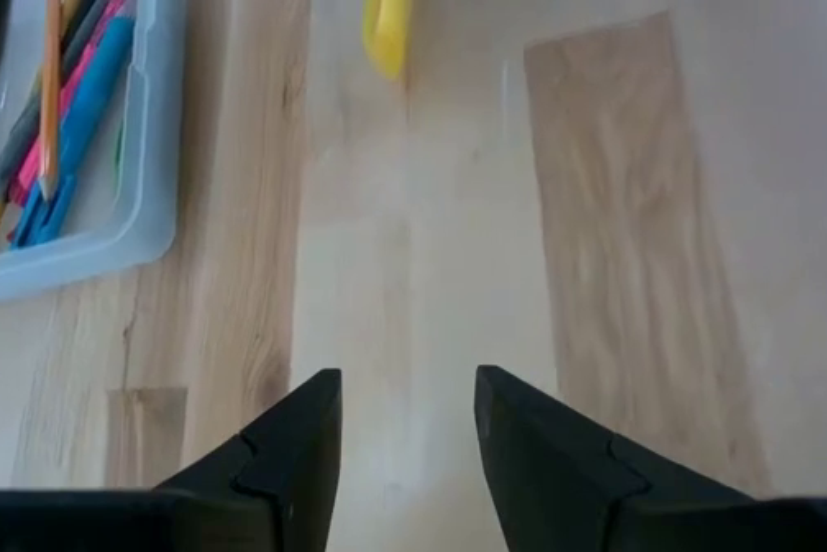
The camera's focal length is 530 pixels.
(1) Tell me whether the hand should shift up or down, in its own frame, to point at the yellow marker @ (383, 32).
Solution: Up
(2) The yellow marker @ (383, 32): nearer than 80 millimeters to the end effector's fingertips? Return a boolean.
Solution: False
